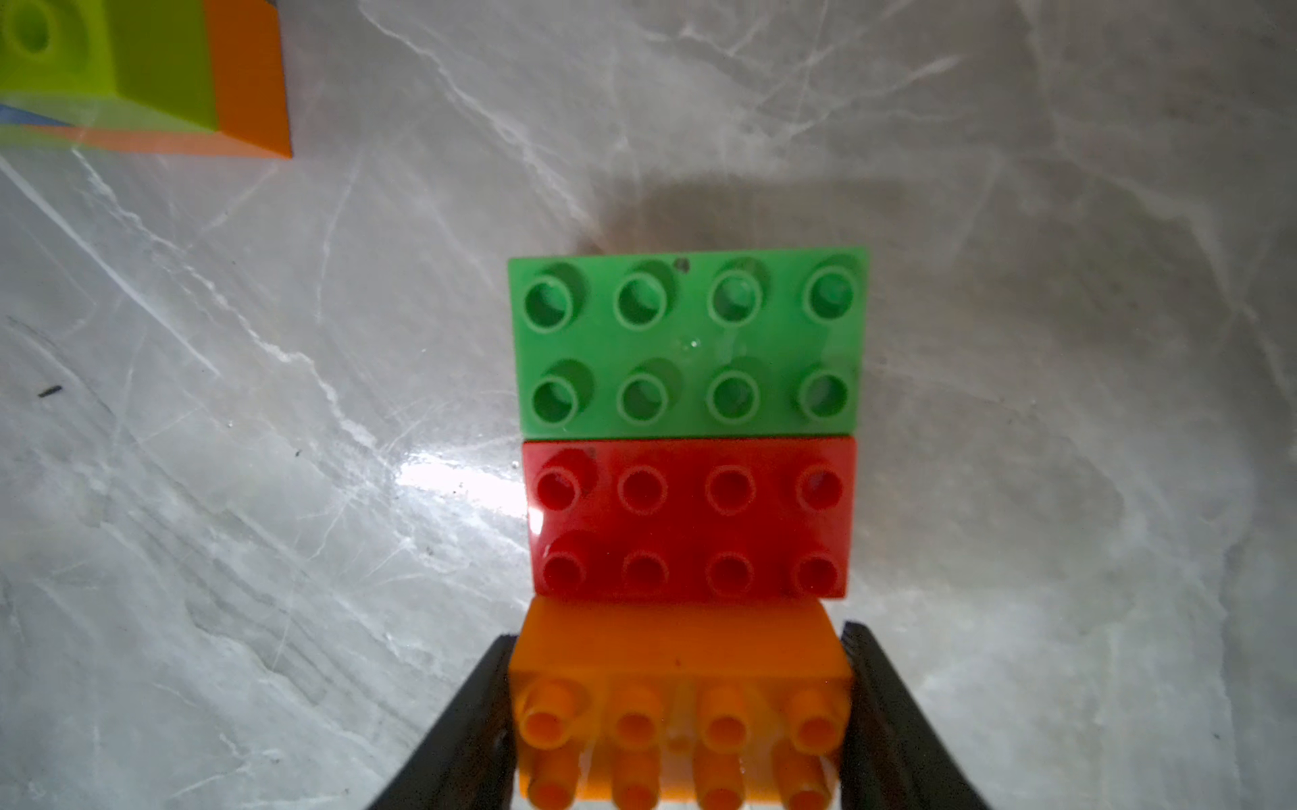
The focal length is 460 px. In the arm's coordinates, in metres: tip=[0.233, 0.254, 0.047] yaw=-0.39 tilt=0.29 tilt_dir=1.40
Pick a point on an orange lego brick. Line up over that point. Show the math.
Orange lego brick: pixel (673, 653)
Going straight down, the gripper lands at: (648, 662)
Error right in the image: about 0.006 m
Error up in the image: about 0.010 m
Image right, in the arm's axes = (cos(yaw), sin(yaw)) = (cos(-0.39), sin(-0.39)) = (0.925, -0.380)
Image up, in the arm's axes = (-sin(yaw), cos(yaw)) = (0.380, 0.925)
Move = error right * image right + error up * image up = 0.006 * (0.925, -0.380) + 0.010 * (0.380, 0.925) = (0.009, 0.007) m
Goal = tip + move = (0.233, 0.254) + (0.009, 0.007) = (0.242, 0.261) m
Distance to move = sqrt(0.009^2 + 0.007^2) = 0.011 m
Lined up before moving (within 0.02 m)? 0.011 < 0.02, so yes
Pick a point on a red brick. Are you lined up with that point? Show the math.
Red brick: pixel (691, 518)
Going straight down, the gripper lands at: (648, 662)
Error right in the image: about 0.009 m
Error up in the image: about 0.032 m
Image right, in the arm's axes = (cos(yaw), sin(yaw)) = (cos(-0.39), sin(-0.39)) = (0.925, -0.380)
Image up, in the arm's axes = (-sin(yaw), cos(yaw)) = (0.380, 0.925)
Move = error right * image right + error up * image up = 0.009 * (0.925, -0.380) + 0.032 * (0.380, 0.925) = (0.020, 0.026) m
Goal = tip + move = (0.233, 0.254) + (0.020, 0.026) = (0.253, 0.280) m
Distance to move = sqrt(0.020^2 + 0.026^2) = 0.033 m
Lined up (within 0.02 m)? 0.033 >= 0.02, so no
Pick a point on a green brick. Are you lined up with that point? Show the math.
Green brick: pixel (687, 343)
Going straight down, the gripper lands at: (648, 662)
Error right in the image: about 0.007 m
Error up in the image: about 0.062 m
Image right, in the arm's axes = (cos(yaw), sin(yaw)) = (cos(-0.39), sin(-0.39)) = (0.925, -0.380)
Image up, in the arm's axes = (-sin(yaw), cos(yaw)) = (0.380, 0.925)
Move = error right * image right + error up * image up = 0.007 * (0.925, -0.380) + 0.062 * (0.380, 0.925) = (0.030, 0.055) m
Goal = tip + move = (0.233, 0.254) + (0.030, 0.055) = (0.263, 0.309) m
Distance to move = sqrt(0.030^2 + 0.055^2) = 0.063 m
Lined up (within 0.02 m)? 0.063 >= 0.02, so no
